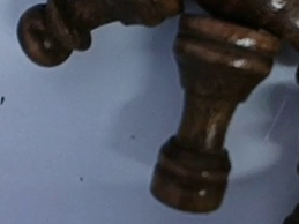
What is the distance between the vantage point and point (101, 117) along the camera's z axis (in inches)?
2.99

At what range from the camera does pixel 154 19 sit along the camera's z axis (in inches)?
2.50

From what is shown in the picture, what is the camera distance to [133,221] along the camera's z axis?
0.257 ft

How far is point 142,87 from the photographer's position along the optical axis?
7.4cm

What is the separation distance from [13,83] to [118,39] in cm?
2.3

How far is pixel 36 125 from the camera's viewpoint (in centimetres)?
7.8

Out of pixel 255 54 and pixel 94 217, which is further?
pixel 94 217

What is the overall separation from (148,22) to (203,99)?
0.052 feet

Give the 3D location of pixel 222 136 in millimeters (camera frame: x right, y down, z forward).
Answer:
(12, 4, 65)

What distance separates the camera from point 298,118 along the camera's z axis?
7.0 cm

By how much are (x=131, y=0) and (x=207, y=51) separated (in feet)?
0.05

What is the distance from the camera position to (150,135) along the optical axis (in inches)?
2.96

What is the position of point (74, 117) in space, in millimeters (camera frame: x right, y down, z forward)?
(-15, 1, 77)

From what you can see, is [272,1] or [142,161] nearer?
[272,1]

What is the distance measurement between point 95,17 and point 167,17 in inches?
0.46

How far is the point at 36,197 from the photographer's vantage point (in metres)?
0.08

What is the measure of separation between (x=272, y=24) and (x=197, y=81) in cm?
1.5

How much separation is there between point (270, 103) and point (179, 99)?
0.02 m

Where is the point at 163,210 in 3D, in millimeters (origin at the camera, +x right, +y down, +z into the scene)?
(3, 19, 77)

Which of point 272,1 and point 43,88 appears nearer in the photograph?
point 272,1

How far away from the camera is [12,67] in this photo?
77mm
